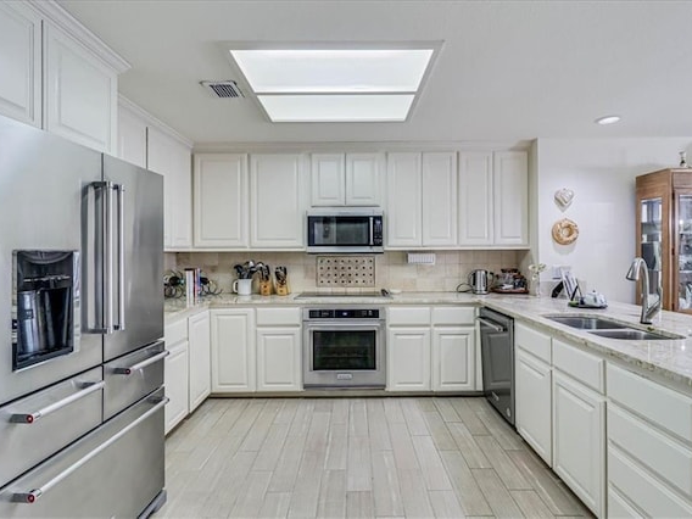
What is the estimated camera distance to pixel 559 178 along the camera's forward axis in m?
3.70

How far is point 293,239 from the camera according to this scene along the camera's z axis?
388 centimetres

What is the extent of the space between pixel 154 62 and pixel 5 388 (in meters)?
1.78

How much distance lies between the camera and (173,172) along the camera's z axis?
11.4ft

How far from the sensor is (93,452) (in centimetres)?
152

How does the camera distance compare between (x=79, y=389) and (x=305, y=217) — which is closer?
(x=79, y=389)

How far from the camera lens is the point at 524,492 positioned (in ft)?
6.93

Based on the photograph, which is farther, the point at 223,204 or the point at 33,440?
the point at 223,204

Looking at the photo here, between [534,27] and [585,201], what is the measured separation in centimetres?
240

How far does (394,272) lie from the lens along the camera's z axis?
13.7 ft

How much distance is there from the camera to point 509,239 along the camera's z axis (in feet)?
12.7

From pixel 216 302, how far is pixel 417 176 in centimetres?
225

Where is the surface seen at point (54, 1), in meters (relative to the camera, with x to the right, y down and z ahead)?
(-1.22, -1.08, 1.69)

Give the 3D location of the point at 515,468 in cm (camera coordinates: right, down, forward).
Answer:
(103, 126, 236)

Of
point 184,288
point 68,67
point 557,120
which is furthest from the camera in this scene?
point 184,288

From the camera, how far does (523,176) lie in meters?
3.87

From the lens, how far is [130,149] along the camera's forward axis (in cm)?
286

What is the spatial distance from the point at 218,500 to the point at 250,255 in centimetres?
249

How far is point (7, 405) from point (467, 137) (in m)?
3.60

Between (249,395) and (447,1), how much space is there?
3338mm

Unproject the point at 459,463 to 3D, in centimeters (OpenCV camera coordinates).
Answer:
(70, 126, 242)

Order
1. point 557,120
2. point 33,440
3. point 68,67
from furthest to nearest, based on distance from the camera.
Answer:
point 557,120, point 68,67, point 33,440

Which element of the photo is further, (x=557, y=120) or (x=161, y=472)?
(x=557, y=120)
